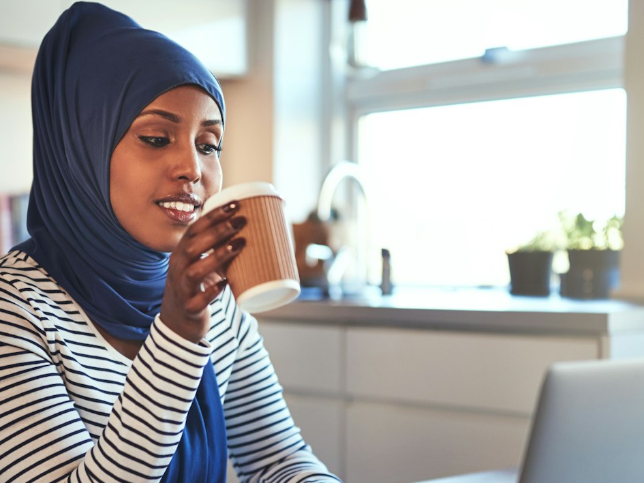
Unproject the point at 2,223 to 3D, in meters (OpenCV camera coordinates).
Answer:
(-1.00, -0.06, 3.28)

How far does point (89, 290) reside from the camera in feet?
4.44

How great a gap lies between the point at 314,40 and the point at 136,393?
299 cm

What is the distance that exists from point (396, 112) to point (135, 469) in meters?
2.92

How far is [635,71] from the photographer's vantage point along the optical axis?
9.58 feet

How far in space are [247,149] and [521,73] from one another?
40.0 inches

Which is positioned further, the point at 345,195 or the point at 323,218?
the point at 345,195

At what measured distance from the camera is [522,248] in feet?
9.93

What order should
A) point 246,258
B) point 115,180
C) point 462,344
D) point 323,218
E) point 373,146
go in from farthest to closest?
point 373,146 > point 323,218 > point 462,344 > point 115,180 > point 246,258

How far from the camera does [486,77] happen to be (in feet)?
11.5

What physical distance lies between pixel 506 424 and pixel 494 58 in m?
1.46

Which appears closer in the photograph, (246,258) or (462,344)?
(246,258)

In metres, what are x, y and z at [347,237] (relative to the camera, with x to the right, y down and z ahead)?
(0.08, -0.01, 3.36)

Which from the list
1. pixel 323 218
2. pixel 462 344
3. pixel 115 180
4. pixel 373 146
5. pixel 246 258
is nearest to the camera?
pixel 246 258

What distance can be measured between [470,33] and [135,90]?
2.45m

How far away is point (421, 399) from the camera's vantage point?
101 inches

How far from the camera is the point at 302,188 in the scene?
3.89m

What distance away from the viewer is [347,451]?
2760 mm

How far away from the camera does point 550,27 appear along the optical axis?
3.39 meters

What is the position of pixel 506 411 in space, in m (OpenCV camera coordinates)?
(0.41, 0.38, 2.40)

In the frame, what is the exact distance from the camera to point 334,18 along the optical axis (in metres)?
3.98

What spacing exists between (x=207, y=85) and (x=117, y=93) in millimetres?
120

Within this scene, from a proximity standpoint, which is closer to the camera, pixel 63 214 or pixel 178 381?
pixel 178 381
